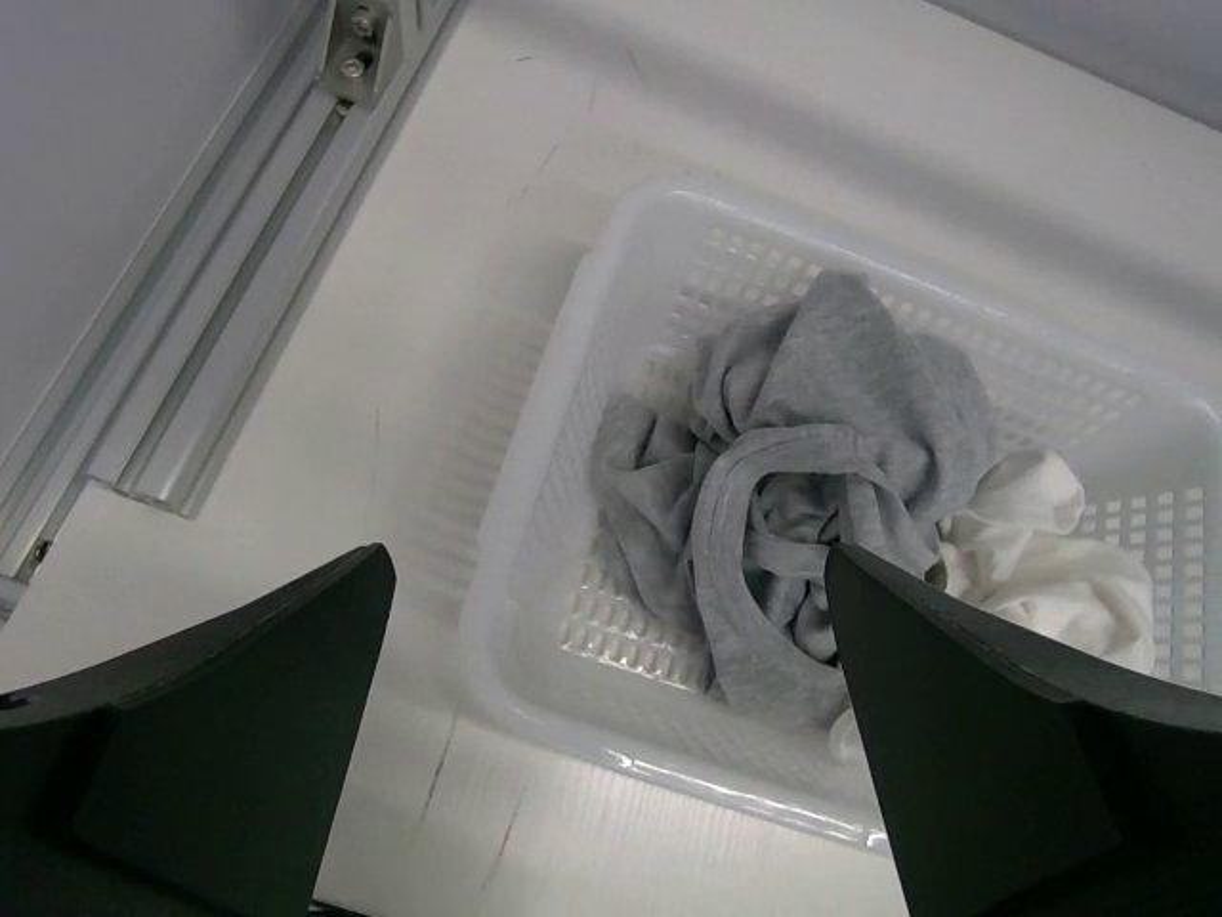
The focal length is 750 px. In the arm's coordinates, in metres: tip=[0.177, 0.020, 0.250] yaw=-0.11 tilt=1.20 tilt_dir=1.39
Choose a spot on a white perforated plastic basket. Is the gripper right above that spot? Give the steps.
White perforated plastic basket: pixel (526, 574)
Going straight down, the gripper lands at: (535, 643)
Offset right in the picture ≈ -0.008 m
Offset up in the picture ≈ 0.025 m
Picture right, in the arm's axes = (cos(yaw), sin(yaw)) = (cos(-0.11), sin(-0.11)) = (0.994, -0.110)
Picture up, in the arm's axes = (-sin(yaw), cos(yaw)) = (0.110, 0.994)
Move = offset right · picture right + offset up · picture up = -0.008 · (0.994, -0.110) + 0.025 · (0.110, 0.994) = (-0.005, 0.026) m
New position = tip + move = (0.177, 0.020) + (-0.005, 0.026) = (0.172, 0.046) m
Length of the move = √((-0.005)² + 0.026²) = 0.026 m
Lined up (within 0.02 m)? 0.026 ≥ 0.02, so no
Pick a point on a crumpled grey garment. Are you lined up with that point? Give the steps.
Crumpled grey garment: pixel (804, 459)
Going straight down, the gripper lands at: (535, 643)
Offset right in the picture ≈ 0.102 m
Offset up in the picture ≈ 0.069 m
Picture right, in the arm's axes = (cos(yaw), sin(yaw)) = (cos(-0.11), sin(-0.11)) = (0.994, -0.110)
Picture up, in the arm's axes = (-sin(yaw), cos(yaw)) = (0.110, 0.994)
Move = offset right · picture right + offset up · picture up = 0.102 · (0.994, -0.110) + 0.069 · (0.110, 0.994) = (0.109, 0.057) m
New position = tip + move = (0.177, 0.020) + (0.109, 0.057) = (0.286, 0.077) m
Length of the move = √(0.109² + 0.057²) = 0.123 m
Lined up (within 0.02 m)? 0.123 ≥ 0.02, so no
